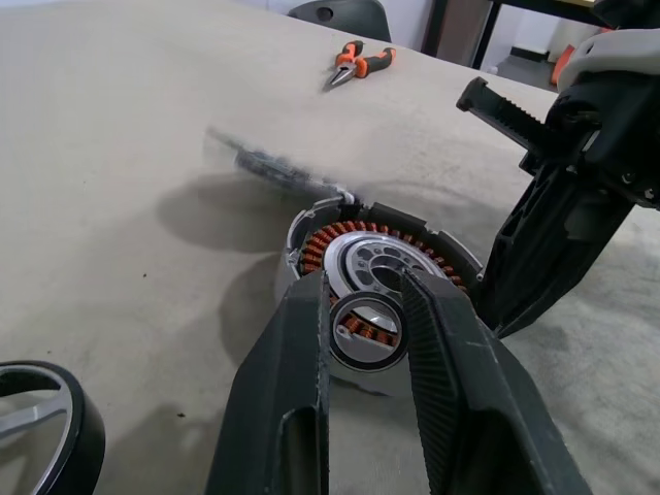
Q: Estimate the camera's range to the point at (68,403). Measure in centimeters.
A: Approx. 11.0 cm
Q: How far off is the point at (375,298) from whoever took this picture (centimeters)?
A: Approx. 12.6 cm
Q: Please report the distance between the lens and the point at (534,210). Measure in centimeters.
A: Approx. 15.4 cm
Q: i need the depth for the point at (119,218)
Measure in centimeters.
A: Approx. 21.6 cm
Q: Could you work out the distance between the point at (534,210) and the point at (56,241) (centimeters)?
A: Approx. 21.8 cm
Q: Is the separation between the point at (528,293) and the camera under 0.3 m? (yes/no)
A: Yes
